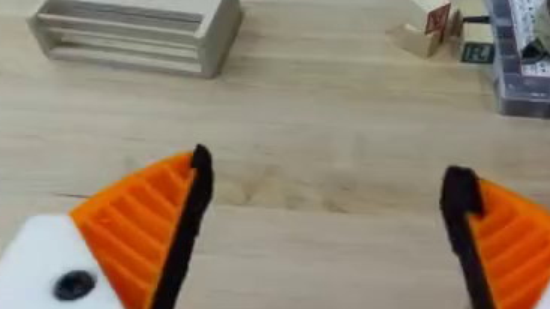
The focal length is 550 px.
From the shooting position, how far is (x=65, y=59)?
0.590 meters

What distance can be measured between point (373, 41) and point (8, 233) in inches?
15.35

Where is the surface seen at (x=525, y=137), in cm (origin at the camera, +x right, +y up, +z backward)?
(23.2, 1.6, -49.2)

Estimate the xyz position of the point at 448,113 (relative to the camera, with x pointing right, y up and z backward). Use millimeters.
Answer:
(167, 40, -516)

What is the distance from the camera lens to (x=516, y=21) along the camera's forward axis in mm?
536

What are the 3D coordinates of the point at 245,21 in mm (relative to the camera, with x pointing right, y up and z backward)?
(-33, 148, -613)

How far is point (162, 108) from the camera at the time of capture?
0.541 m

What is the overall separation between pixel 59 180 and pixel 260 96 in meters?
0.196

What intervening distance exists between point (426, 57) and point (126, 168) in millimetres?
316

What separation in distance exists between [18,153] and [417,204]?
0.360 m

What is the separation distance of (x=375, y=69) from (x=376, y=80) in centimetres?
1.5

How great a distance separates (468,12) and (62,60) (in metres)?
0.440

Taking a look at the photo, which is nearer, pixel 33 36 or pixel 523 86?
pixel 523 86

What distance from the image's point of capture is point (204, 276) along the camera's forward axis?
1.422ft

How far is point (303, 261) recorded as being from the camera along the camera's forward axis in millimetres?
434

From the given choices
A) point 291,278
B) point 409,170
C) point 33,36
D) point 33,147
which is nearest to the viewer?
point 291,278

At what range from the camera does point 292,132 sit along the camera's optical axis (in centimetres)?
51.4

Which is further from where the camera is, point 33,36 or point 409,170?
point 33,36

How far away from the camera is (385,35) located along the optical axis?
23.13 inches

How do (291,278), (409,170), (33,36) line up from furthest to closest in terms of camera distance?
(33,36) > (409,170) > (291,278)

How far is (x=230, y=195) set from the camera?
47.6 cm

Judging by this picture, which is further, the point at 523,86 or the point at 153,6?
the point at 153,6

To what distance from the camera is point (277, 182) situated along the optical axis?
0.481 meters
